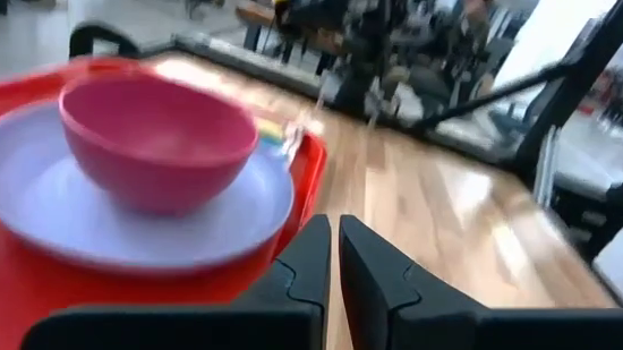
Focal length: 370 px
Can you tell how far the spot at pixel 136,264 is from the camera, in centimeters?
roughly 22.1 cm
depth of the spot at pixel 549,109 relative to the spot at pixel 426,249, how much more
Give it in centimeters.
roughly 28.8 cm
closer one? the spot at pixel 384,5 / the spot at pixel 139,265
the spot at pixel 139,265
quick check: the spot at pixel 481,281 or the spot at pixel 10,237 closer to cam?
the spot at pixel 10,237
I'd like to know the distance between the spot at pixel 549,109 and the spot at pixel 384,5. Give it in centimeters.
roughly 40.5 cm
